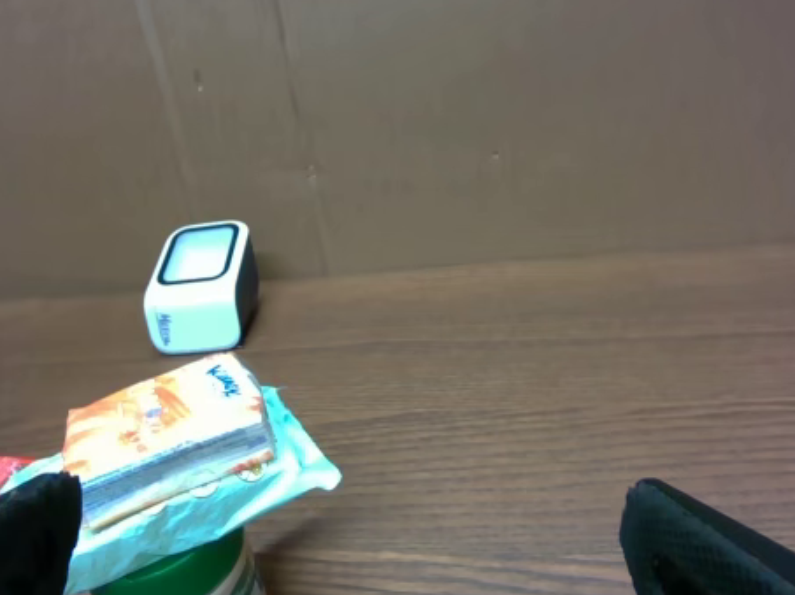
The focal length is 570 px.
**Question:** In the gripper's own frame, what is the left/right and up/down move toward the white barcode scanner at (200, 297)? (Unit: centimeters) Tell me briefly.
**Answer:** You'd move 13.9 centimetres left and 14.1 centimetres down.

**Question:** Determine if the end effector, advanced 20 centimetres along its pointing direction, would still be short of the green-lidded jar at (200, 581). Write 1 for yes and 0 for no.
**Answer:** 0

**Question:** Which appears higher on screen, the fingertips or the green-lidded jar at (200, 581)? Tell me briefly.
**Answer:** In the picture, the fingertips appear higher than the green-lidded jar at (200, 581).

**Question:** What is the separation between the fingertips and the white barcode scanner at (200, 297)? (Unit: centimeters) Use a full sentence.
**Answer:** From the end effector fingertips to the white barcode scanner at (200, 297) it is 43.6 centimetres.

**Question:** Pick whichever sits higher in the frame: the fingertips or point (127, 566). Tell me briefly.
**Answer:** The fingertips are higher in the frame.

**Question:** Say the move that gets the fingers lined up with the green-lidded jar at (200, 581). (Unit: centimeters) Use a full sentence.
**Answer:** Lining the jaws up with the green-lidded jar at (200, 581) requires a translation of 6.0 centimetres left and 12.1 centimetres down.

